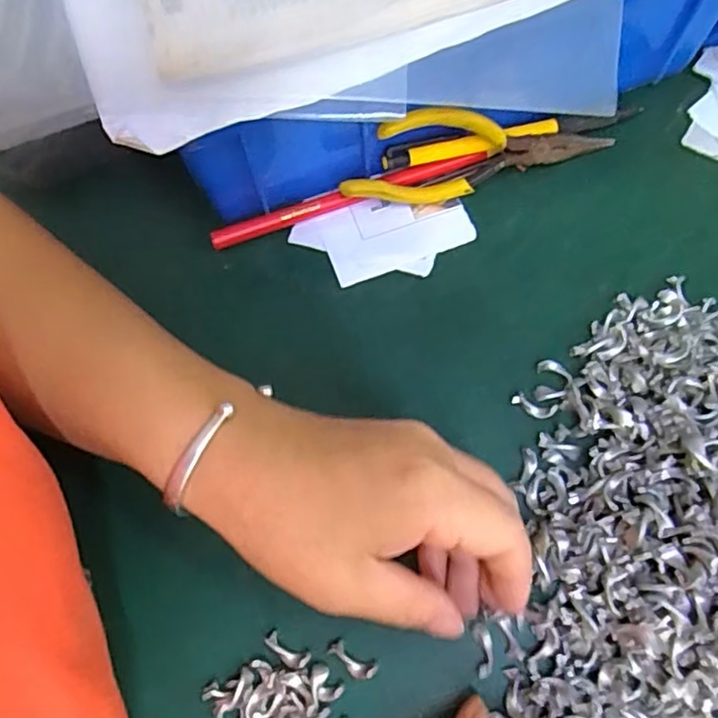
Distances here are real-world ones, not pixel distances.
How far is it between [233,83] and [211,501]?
0.16 meters

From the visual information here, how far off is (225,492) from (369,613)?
67 mm

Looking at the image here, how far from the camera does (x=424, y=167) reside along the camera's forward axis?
32.3cm

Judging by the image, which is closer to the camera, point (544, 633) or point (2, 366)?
point (2, 366)

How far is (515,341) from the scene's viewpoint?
299 millimetres

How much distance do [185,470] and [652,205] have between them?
0.855 ft

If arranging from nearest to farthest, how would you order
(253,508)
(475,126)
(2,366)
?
(253,508) < (2,366) < (475,126)

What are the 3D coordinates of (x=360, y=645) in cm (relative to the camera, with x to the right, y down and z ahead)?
(0.1, 11.9, 26.1)

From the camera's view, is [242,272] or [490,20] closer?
[490,20]

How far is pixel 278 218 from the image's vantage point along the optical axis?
1.056ft

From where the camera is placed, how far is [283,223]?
32.3 centimetres

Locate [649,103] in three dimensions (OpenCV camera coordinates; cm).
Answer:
(15.7, -13.8, 33.9)

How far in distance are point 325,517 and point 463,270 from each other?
0.529 feet

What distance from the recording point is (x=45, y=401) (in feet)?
0.76

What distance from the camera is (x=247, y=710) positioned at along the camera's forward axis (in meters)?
0.25

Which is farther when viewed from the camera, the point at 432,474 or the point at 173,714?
the point at 173,714

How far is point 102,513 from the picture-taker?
0.915ft

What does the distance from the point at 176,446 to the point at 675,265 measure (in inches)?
9.70

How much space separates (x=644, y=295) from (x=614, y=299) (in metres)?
0.01

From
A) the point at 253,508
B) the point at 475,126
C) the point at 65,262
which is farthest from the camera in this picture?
the point at 475,126

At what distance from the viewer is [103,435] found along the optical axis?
0.729 ft

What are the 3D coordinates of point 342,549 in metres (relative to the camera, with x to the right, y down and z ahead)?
(-0.005, 0.061, 0.203)

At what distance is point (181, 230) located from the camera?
1.074ft
